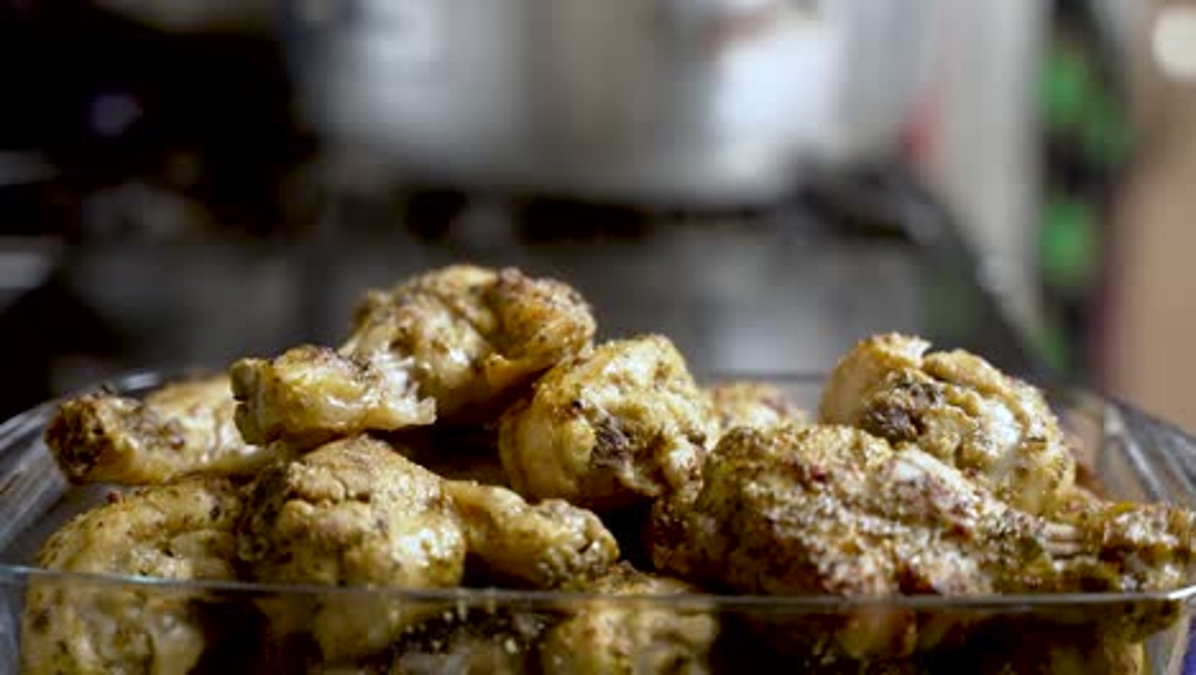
Question: How far is it from the seasoned chicken piece at x=854, y=520 over to the roasted chicken wing at x=417, y=356?
Answer: 5.1 inches.

Question: Jaw opening for the chicken drumette at x=397, y=540?
Answer: 1.6 inches.

Question: Which of the chicken drumette at x=397, y=540 and the roasted chicken wing at x=417, y=356 is at the front, depth-wise?
Answer: The chicken drumette.

Question: Can u tell how long the chicken drumette at x=397, y=540 is
Answer: 3.1 inches.

Question: I need the width of the roasted chicken wing at x=417, y=356.
Answer: 1.3 inches.

